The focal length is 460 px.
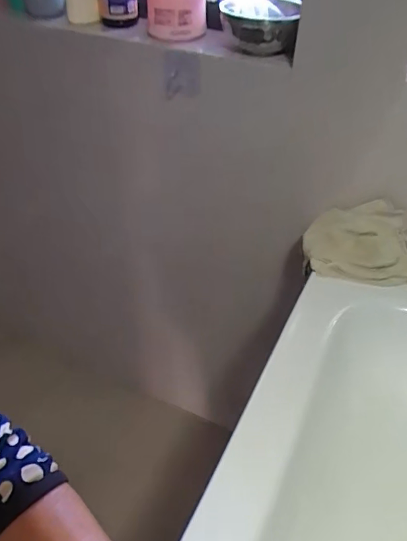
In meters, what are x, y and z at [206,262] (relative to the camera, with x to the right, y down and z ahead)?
(0.007, -0.021, 1.230)

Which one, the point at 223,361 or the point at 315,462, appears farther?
the point at 223,361

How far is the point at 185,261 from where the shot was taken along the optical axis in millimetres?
1264

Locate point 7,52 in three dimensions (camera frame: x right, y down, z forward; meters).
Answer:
(-0.440, -0.489, 1.035)

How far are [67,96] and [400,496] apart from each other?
3.398ft

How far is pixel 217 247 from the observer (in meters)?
1.185

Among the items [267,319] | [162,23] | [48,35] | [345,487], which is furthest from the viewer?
[267,319]

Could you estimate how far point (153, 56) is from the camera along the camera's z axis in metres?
0.817

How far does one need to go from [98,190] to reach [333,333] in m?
0.862

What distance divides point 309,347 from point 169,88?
1.697 feet

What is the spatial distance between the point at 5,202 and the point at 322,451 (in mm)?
1273

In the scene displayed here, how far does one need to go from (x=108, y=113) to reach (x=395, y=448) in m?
0.876

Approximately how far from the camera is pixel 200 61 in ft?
2.531

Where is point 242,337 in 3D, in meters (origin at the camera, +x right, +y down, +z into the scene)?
(0.107, 0.187, 1.282)

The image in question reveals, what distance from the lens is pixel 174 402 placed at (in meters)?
1.418

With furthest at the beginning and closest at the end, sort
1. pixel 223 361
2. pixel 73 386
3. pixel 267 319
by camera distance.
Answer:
pixel 73 386
pixel 223 361
pixel 267 319

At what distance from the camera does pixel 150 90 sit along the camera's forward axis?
0.886 m

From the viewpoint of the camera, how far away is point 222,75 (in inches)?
31.30

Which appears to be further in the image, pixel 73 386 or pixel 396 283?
pixel 73 386

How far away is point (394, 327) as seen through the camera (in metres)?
0.659

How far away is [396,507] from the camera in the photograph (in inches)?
23.86

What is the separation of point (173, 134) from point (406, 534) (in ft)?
2.626

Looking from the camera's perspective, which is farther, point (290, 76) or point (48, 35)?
point (48, 35)
